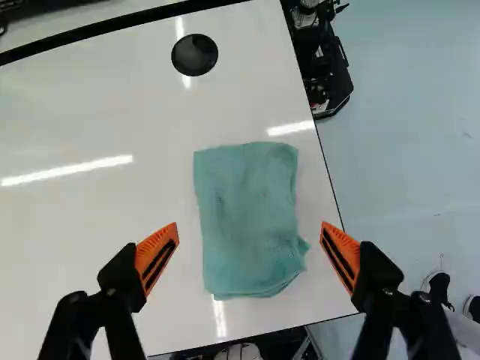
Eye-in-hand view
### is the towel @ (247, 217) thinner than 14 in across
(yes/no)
yes

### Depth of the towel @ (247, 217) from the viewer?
about 27.4 cm

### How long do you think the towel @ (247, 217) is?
about 23.7 cm

